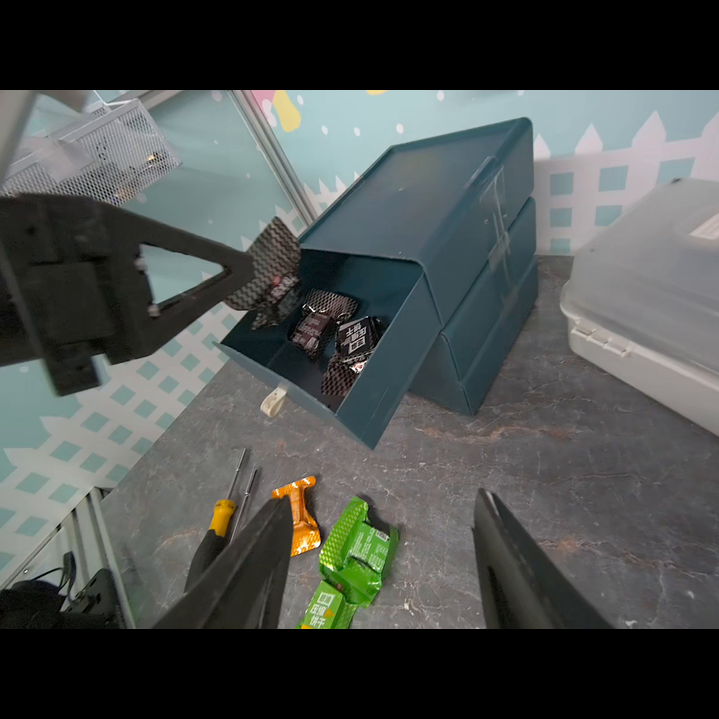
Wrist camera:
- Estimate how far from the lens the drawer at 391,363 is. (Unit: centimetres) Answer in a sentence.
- It's roughly 22.0 centimeters from the lens.
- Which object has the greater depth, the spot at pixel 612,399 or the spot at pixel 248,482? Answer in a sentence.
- The spot at pixel 248,482 is the farther one.
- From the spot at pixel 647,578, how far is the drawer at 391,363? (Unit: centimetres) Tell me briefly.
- Roughly 25.8 centimeters.
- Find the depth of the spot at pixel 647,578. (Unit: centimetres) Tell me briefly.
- Somewhere near 22.8 centimeters.
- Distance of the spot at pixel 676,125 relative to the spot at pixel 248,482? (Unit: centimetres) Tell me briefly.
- roughly 69.7 centimeters
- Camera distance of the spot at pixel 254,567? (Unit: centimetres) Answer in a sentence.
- That's 6.9 centimeters.
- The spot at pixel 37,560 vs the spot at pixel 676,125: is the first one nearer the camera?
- No
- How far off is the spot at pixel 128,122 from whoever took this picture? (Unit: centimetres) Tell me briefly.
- Roughly 43.5 centimeters from the viewpoint.
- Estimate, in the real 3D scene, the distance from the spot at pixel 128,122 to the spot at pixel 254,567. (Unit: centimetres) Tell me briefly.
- Around 59.1 centimeters, point to point.
